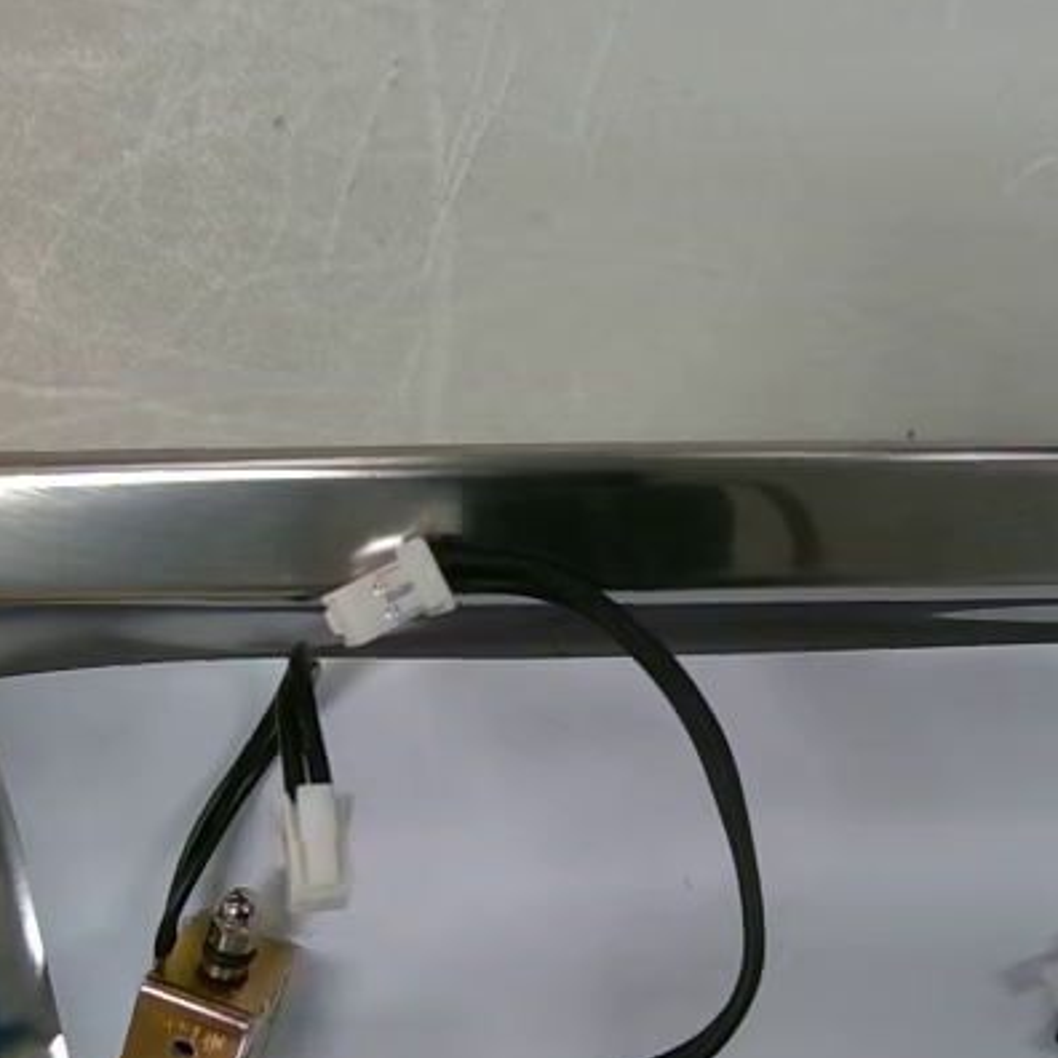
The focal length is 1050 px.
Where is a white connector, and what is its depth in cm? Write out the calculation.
Pixel: (391, 586)
Edges: (330, 624), (440, 569)
Size in the image = √((440 - 330)² + (624 - 569)²) = 123 px
True size ≈ 1.0 cm
Distance = focal length · true size / size in the image = 1050 · 1.0 / 123 = 8.5 cm
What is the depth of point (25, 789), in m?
0.12
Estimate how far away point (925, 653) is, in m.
0.12
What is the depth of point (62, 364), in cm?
11.0
